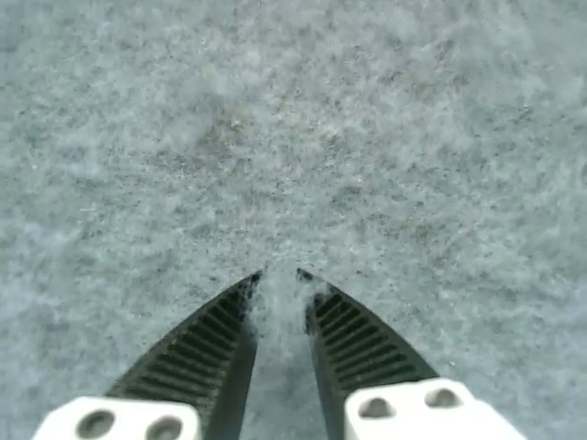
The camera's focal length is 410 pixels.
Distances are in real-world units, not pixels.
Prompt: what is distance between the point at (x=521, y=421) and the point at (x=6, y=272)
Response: approx 18.0 cm

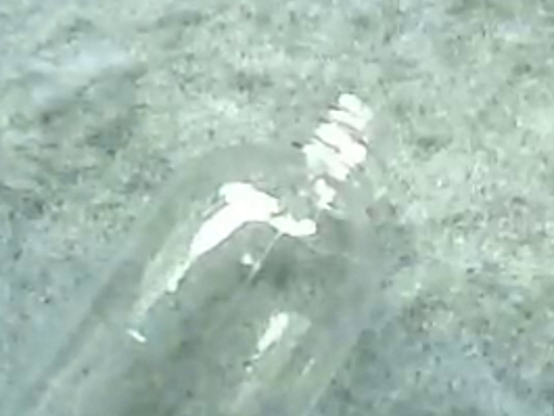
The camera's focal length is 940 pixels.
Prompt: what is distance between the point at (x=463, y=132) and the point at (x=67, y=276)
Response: approx 8.4 cm

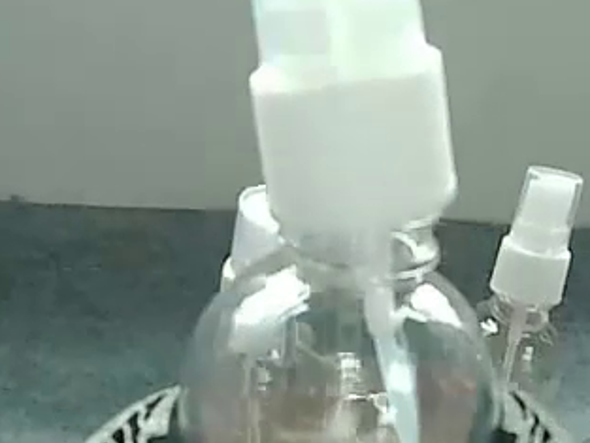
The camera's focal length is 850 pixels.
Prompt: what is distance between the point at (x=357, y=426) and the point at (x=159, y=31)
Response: approx 36.6 cm

